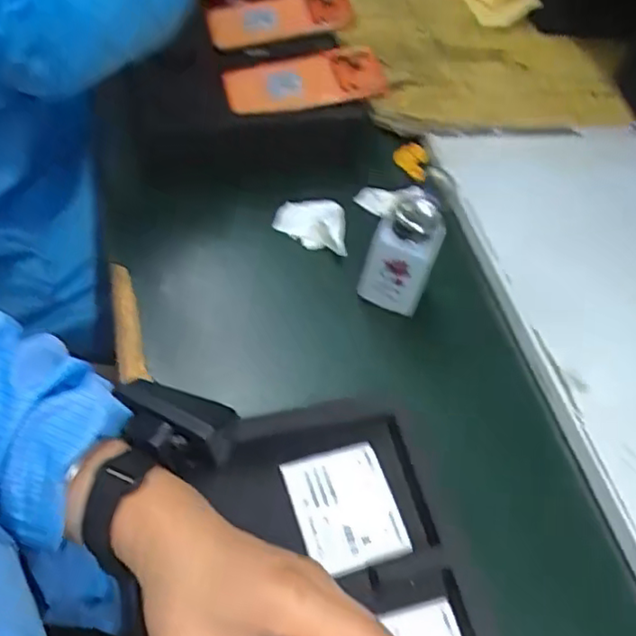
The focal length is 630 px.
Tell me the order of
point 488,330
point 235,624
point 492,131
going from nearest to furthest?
point 235,624
point 488,330
point 492,131

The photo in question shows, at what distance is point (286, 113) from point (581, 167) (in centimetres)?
29.9

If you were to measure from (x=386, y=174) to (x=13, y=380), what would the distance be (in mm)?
423

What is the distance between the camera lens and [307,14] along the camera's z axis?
2.196 feet

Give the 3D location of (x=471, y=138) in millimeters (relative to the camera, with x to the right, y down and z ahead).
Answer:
(171, -200, 705)

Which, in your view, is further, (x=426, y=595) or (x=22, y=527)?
(x=426, y=595)

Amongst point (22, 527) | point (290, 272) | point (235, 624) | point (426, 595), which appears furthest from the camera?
point (290, 272)

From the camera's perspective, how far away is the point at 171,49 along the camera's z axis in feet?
1.900

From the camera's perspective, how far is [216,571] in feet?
0.957

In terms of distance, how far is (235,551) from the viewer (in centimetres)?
30.2

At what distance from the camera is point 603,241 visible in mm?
675

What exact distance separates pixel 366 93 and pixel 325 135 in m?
0.068

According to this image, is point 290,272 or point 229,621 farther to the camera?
point 290,272

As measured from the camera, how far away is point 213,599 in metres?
0.283

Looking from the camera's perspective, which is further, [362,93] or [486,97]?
[486,97]

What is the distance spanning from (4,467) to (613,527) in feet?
1.349

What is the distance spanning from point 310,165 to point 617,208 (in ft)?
1.040

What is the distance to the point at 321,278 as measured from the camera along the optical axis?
597 millimetres

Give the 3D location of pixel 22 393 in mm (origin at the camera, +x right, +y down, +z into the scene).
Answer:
(-162, 41, 346)

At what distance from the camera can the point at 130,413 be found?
369 millimetres

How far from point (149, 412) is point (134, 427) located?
0.012m

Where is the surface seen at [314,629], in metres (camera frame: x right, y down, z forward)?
(-0.001, 0.131, 0.267)

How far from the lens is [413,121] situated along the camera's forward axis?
70.3 cm
